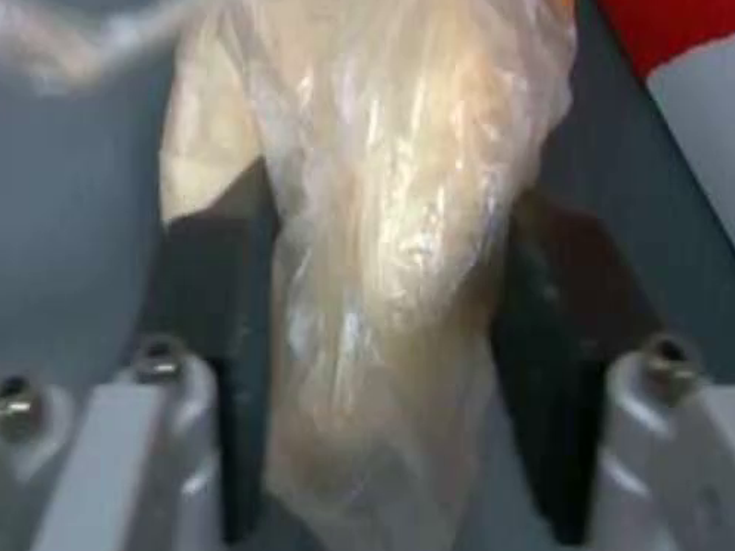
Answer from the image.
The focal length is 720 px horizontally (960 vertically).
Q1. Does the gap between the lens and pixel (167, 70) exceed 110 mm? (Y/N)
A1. Y

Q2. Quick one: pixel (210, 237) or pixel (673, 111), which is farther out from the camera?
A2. pixel (673, 111)

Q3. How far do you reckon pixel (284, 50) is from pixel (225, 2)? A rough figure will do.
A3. 18 mm

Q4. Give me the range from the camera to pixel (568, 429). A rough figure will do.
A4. 97 mm

